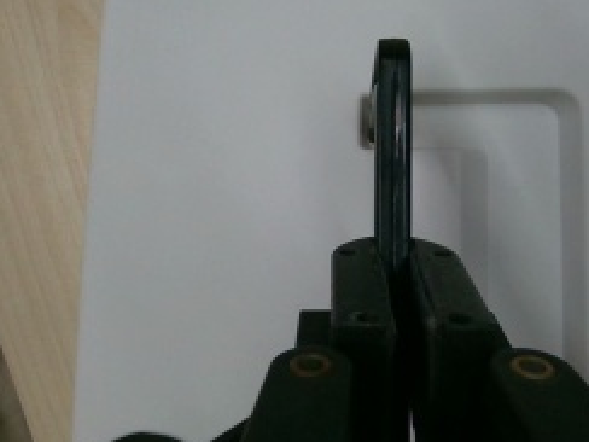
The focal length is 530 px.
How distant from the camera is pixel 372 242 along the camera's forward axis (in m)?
0.114

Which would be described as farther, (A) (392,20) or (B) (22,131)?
(B) (22,131)

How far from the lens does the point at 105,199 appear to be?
0.536 feet

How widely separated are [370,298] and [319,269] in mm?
58

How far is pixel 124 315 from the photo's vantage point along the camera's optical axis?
6.20 inches

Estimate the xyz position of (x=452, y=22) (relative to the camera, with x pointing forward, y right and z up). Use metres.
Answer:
(0.148, 0.045, 0.056)

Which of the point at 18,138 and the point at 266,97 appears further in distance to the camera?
the point at 18,138

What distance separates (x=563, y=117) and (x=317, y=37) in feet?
0.240

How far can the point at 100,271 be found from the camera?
16.1 cm

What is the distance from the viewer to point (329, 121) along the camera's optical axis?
5.96 inches

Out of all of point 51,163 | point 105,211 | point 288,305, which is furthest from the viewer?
point 51,163

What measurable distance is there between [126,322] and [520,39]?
13.8cm

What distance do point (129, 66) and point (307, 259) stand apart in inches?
3.23

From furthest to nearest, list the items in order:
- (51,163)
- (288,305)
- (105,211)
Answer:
(51,163) → (105,211) → (288,305)

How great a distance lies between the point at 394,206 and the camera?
10.0cm

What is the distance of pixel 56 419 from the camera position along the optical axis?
184 mm

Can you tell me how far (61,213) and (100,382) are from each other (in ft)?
0.225

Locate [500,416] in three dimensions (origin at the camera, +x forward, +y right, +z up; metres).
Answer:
(0.064, 0.027, -0.025)

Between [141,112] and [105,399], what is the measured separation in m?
0.086

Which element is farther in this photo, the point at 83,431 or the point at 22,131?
the point at 22,131

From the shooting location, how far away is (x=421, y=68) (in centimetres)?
14.8

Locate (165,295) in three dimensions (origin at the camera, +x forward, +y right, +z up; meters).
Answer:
(0.156, -0.037, -0.022)

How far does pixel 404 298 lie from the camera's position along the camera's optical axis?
97 millimetres
